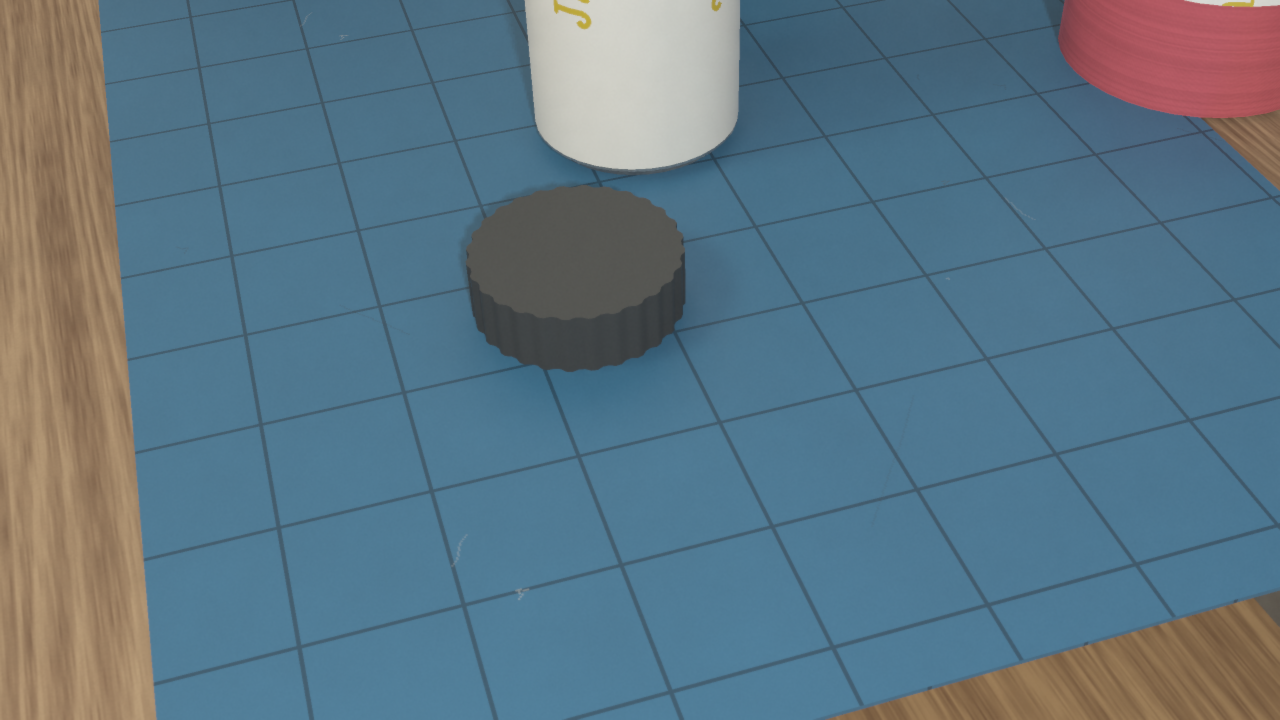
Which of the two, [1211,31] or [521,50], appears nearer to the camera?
[1211,31]

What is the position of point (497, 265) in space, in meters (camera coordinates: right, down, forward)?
(-0.039, -0.026, 0.414)

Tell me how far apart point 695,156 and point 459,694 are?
0.672 ft

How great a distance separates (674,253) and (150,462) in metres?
0.15

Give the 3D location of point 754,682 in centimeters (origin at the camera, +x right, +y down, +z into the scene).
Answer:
(2.5, 7.0, 33.1)

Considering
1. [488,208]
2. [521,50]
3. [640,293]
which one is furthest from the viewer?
[521,50]

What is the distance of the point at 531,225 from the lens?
42.7cm

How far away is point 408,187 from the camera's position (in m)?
0.47

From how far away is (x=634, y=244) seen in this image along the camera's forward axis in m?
0.42

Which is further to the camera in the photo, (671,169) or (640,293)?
(671,169)

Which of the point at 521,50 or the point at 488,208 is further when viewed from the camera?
the point at 521,50

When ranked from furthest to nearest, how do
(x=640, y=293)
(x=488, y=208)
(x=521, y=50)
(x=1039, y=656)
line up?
(x=521, y=50) > (x=488, y=208) > (x=640, y=293) > (x=1039, y=656)

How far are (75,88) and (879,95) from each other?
0.28 metres

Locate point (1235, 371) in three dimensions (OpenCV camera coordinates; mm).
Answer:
(157, 3, 400)

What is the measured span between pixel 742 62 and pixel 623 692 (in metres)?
0.26

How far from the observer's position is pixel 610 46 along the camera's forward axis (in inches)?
17.36

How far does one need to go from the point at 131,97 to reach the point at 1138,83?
337 millimetres

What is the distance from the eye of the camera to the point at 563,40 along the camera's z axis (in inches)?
17.60

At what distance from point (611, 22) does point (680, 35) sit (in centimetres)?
2.1

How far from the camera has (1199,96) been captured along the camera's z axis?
19.11 inches

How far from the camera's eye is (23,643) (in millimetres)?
346

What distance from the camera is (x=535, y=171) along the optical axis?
1.570ft

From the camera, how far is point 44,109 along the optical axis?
20.36 inches
